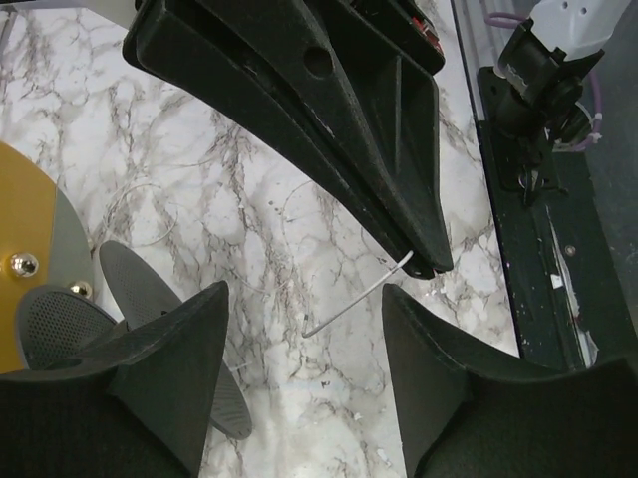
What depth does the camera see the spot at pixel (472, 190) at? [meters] It's about 0.491 m away.
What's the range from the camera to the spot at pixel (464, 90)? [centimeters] Around 55.1 cm.
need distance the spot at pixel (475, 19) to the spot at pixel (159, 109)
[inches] It's about 19.6 in.
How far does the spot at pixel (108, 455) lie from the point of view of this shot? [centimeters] Maybe 6.7 cm.
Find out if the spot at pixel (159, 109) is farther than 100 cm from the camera No
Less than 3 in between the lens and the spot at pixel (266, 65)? No
